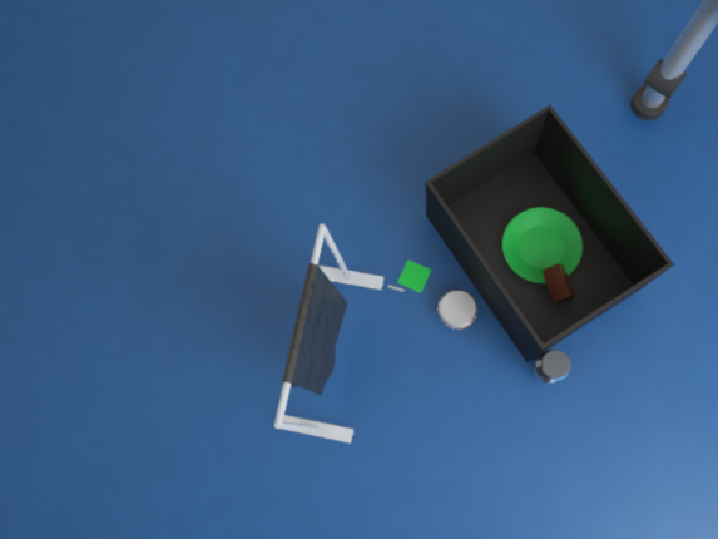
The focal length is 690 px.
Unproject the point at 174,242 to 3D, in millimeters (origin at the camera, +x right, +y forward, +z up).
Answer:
(-434, 1639, 63)

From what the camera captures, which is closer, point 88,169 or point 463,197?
point 463,197

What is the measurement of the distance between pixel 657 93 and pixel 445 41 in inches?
20.15

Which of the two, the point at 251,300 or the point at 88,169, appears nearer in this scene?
the point at 251,300

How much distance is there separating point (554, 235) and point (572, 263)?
0.257ft

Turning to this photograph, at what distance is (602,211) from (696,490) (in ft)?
1.977

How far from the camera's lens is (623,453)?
142.5cm

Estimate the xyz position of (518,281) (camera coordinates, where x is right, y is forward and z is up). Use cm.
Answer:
(35.5, 153.0, -2.7)

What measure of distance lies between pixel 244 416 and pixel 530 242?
2.441ft

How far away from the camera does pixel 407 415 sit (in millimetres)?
1488

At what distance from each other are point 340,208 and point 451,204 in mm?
259

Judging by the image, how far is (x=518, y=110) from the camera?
1631 millimetres

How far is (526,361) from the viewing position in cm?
148.0

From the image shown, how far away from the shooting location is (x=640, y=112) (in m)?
1.568

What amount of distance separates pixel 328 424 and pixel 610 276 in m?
0.698

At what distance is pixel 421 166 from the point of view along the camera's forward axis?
5.323ft

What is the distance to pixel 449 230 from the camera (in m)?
1.438

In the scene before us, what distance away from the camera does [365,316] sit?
1550 millimetres

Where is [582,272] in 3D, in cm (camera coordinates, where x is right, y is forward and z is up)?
(49.5, 152.0, -0.7)

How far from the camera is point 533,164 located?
1.592 meters
